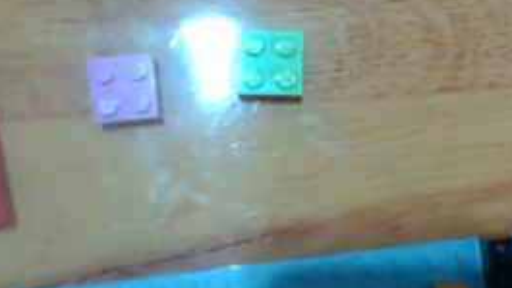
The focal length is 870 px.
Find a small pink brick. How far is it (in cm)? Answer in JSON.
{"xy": [124, 86], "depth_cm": 21.7}
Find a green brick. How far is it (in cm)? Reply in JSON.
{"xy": [269, 57], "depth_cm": 21.9}
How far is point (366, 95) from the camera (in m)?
0.228
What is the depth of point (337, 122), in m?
0.227
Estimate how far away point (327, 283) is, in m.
0.214
